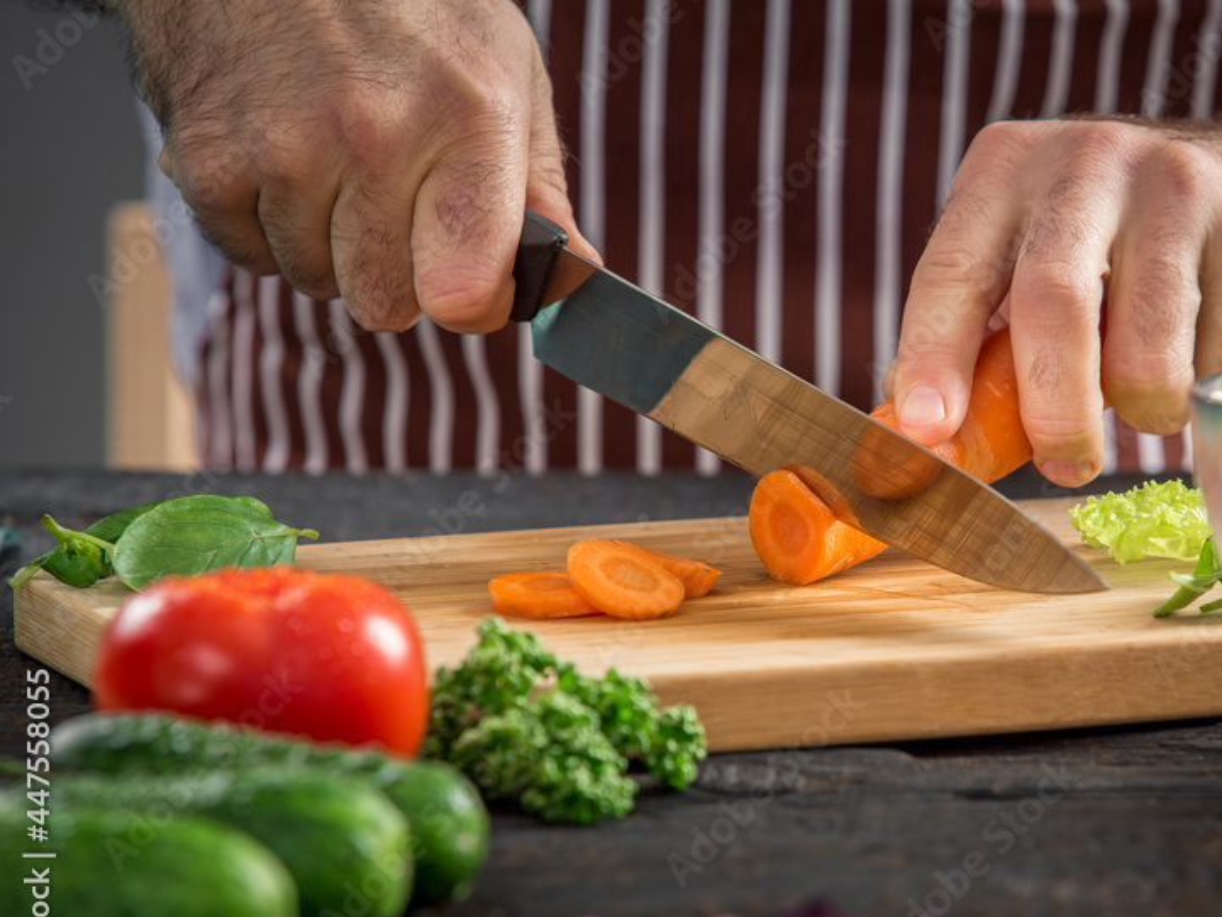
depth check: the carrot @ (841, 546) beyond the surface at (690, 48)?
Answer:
nope
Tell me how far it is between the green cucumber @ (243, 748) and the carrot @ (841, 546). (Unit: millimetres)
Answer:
289
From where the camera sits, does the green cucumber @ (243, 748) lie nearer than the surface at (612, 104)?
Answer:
yep
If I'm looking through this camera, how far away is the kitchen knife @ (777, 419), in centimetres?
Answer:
73.1
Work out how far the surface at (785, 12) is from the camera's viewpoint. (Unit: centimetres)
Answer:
103.1
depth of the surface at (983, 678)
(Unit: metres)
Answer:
0.645
